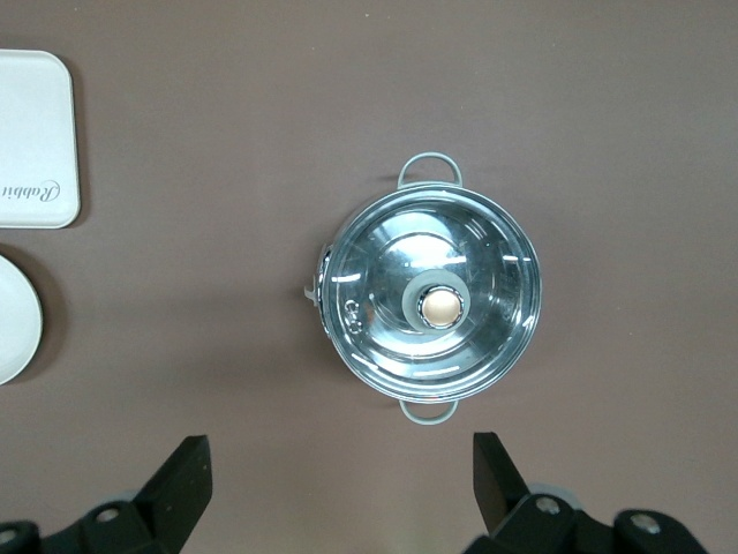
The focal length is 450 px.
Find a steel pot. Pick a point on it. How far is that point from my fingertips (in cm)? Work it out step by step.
Where the fingertips would meet: at (342, 441), depth: about 16.4 cm
Steel pot: at (430, 302), depth: about 44.0 cm
Ahead = object depth - fingertip depth = 44.0 - 16.4 = 27.6 cm
Right of the fingertips: about 6.9 cm
Down from the fingertips: about -3.6 cm
Total distance = sqrt(ahead^2 + right^2 + down^2) = sqrt(27.6^2 + 6.9^2 + (-3.6)^2) = 28.7 cm
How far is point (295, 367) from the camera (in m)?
0.627
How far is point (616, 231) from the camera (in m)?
0.619
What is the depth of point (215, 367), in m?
0.623
